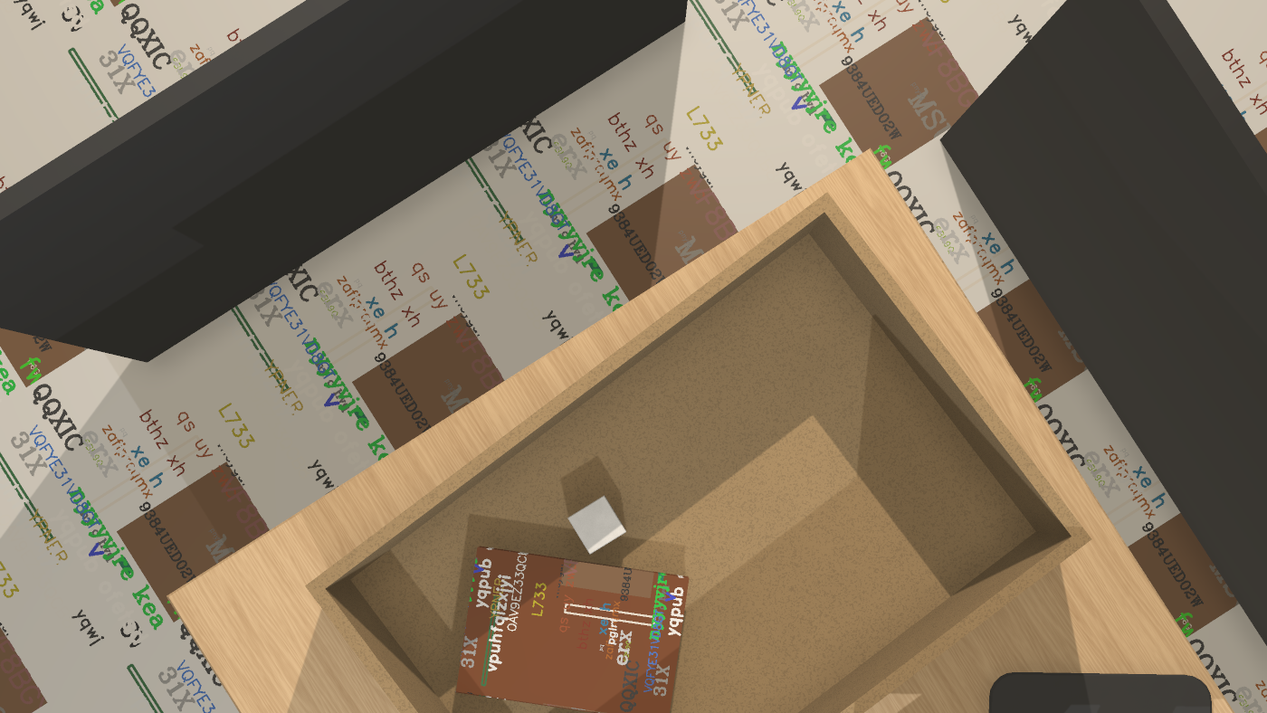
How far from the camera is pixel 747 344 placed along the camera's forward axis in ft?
8.73

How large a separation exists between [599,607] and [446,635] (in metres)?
0.16

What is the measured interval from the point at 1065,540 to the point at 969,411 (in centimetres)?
15.0

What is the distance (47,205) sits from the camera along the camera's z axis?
7.705 feet

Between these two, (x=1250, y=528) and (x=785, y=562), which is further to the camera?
(x=1250, y=528)

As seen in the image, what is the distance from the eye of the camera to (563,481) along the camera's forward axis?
2.66 metres

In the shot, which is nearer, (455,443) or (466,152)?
(455,443)

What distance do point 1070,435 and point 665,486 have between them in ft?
3.48

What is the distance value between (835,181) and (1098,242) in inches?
19.42

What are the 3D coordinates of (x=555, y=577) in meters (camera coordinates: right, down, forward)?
(-0.077, 0.217, 2.616)

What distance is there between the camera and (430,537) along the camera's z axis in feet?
8.71

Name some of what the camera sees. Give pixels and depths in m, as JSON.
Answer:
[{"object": "book", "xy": [571, 633], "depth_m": 2.614}]

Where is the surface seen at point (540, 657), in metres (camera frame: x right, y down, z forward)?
(-0.091, 0.295, 2.613)

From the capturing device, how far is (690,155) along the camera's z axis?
358.0cm

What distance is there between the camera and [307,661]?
2.65 metres

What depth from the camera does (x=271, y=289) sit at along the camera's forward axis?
3572 mm

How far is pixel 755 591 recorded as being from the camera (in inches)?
104.38

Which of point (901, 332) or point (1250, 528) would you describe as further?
point (1250, 528)
